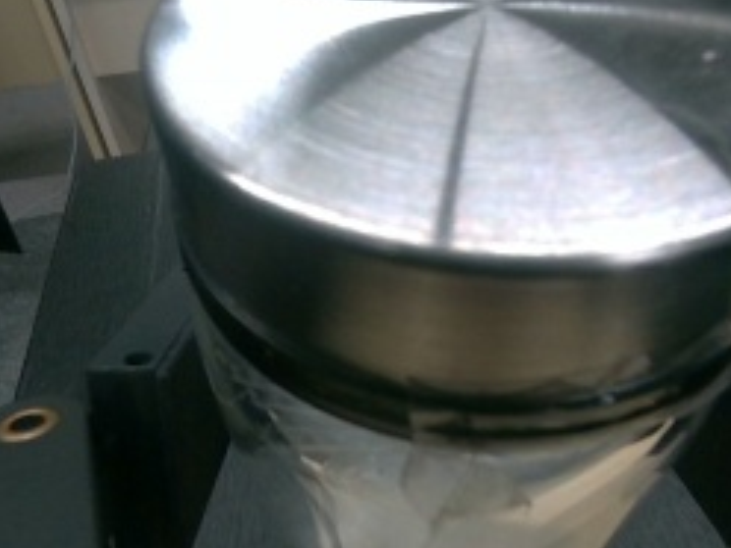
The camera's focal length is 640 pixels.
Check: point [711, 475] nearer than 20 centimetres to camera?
yes
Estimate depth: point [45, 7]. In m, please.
~1.245 metres
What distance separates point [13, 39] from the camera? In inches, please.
~50.5 inches
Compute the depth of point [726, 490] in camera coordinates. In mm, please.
~78 millimetres
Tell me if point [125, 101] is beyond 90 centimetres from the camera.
yes
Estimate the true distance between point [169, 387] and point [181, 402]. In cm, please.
~0.4 centimetres
